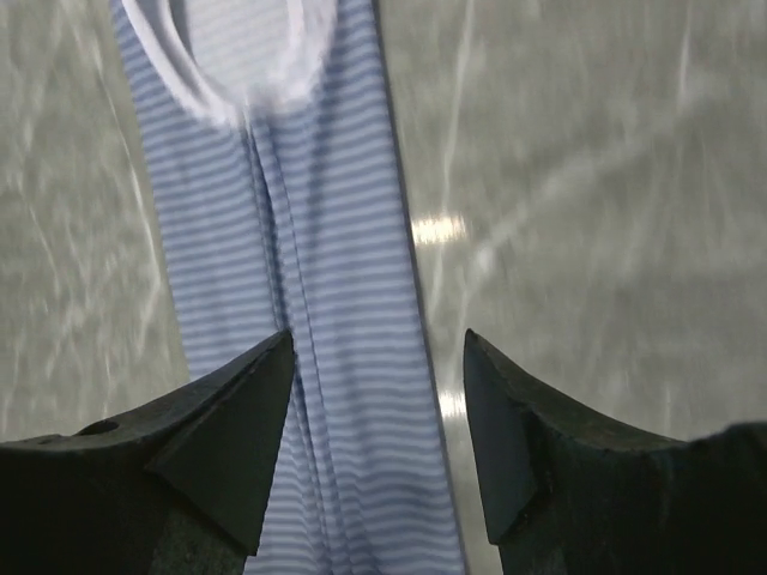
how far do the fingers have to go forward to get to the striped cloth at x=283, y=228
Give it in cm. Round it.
Roughly 16 cm.
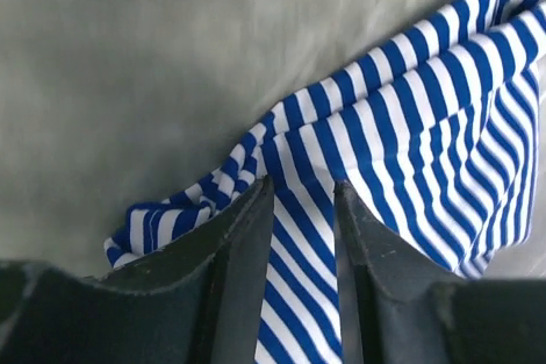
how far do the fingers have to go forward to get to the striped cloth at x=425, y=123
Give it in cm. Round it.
Roughly 3 cm.
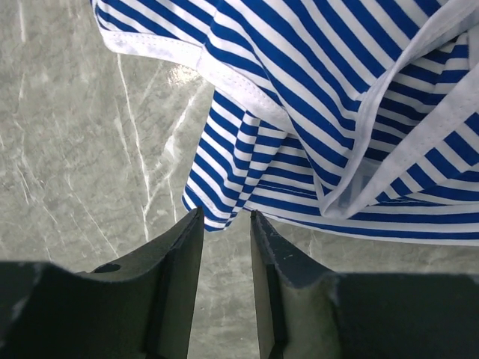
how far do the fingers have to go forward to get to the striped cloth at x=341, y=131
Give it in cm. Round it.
Roughly 2 cm.
